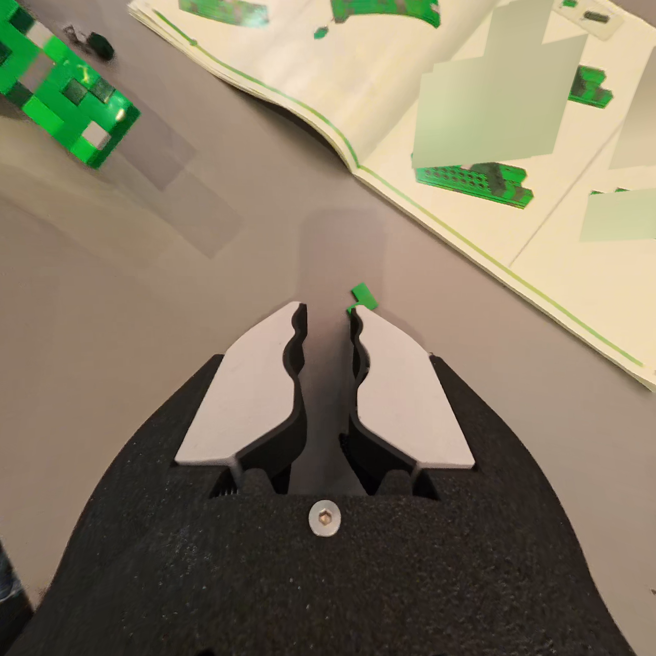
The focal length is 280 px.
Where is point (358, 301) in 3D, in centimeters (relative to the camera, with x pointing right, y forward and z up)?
(1.7, 15.6, 1.5)

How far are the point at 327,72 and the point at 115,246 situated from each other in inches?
6.29

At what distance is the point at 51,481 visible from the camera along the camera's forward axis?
0.502 ft

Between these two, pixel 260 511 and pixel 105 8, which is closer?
pixel 260 511

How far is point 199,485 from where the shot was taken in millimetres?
58

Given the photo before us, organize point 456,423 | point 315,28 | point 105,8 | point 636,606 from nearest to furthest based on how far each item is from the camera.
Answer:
point 456,423
point 636,606
point 315,28
point 105,8

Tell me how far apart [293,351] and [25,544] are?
0.637 ft

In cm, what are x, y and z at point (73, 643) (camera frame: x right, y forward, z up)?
(-3.4, 3.7, -4.2)

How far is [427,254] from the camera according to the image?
156mm

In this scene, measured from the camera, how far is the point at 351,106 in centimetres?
15.0

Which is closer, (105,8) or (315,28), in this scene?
(315,28)

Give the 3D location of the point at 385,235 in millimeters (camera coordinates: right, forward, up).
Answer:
(33, 159, 53)

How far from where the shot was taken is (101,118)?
0.113 meters

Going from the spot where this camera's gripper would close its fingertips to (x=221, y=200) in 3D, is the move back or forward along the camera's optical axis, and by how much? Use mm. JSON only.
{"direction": "forward", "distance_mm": 23}

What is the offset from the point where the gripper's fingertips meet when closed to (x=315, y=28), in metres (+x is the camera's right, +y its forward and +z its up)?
(-0.008, 0.021, 0.169)

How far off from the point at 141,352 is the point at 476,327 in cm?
19.0

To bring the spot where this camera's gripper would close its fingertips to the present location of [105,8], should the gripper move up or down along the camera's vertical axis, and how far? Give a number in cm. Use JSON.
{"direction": "up", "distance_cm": 20.5}

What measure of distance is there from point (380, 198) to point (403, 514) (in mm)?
158

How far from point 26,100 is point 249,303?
0.120 m

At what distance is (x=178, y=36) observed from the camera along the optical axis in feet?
0.587

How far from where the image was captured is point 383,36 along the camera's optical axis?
15.3 centimetres

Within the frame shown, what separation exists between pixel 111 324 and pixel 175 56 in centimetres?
17.7

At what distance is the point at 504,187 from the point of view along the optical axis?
0.512ft

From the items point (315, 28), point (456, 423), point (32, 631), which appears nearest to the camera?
point (32, 631)

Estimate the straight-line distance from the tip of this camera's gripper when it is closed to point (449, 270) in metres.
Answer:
0.073

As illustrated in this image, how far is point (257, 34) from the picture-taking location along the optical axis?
0.174m

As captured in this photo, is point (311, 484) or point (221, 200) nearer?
point (311, 484)
